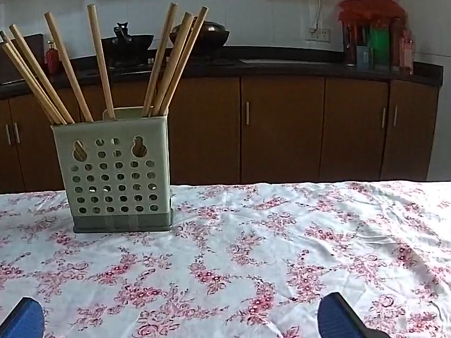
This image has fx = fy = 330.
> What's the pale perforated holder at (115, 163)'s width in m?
About 0.129 m
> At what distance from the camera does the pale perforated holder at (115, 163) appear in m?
About 0.372 m
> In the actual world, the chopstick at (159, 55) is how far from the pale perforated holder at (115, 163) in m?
About 0.135 m
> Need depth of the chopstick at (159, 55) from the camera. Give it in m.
About 0.298 m
